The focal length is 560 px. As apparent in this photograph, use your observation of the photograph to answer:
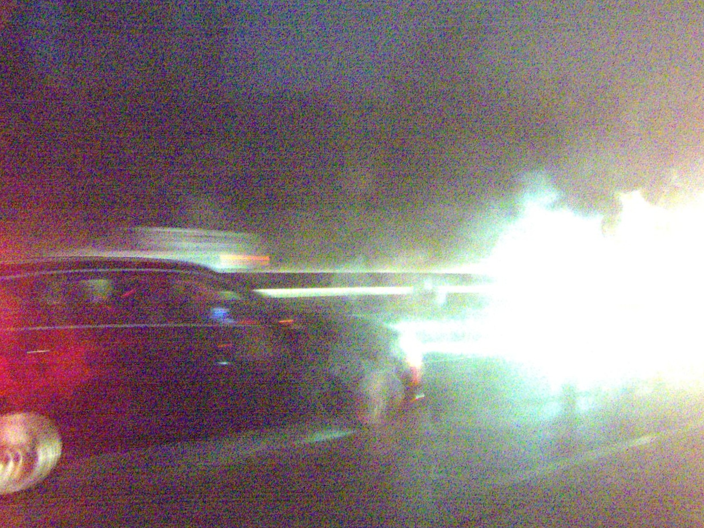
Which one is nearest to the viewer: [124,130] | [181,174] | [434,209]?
[124,130]

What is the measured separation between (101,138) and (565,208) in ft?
99.1

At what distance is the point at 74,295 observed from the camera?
356 cm

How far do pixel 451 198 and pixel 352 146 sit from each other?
9.30m

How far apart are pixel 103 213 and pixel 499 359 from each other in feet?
73.3

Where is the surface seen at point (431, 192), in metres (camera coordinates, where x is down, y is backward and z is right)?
(-4.38, -36.12, 4.99)

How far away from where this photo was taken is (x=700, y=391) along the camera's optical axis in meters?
6.91

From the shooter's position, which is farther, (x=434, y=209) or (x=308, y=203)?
(x=434, y=209)

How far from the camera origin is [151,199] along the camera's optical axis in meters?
27.7

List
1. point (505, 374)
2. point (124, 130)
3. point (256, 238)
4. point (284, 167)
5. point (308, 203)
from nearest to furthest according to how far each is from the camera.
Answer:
point (505, 374) < point (256, 238) < point (124, 130) < point (284, 167) < point (308, 203)

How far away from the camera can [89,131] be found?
25.0 m

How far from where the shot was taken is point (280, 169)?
2972 cm

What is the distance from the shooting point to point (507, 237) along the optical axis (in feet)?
130

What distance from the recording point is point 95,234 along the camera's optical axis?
1000 inches

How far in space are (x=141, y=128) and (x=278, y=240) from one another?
13924 millimetres

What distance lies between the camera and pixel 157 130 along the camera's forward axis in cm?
2845

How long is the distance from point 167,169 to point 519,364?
2218 centimetres

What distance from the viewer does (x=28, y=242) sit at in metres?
21.5

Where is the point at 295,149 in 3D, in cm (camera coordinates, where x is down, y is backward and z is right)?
(-577, -2938, -300)

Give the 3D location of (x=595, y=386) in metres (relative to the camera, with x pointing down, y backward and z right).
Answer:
(1.40, -6.98, 2.89)

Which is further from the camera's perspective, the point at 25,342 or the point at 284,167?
the point at 284,167

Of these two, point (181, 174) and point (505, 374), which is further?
point (181, 174)

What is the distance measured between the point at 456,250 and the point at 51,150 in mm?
22688
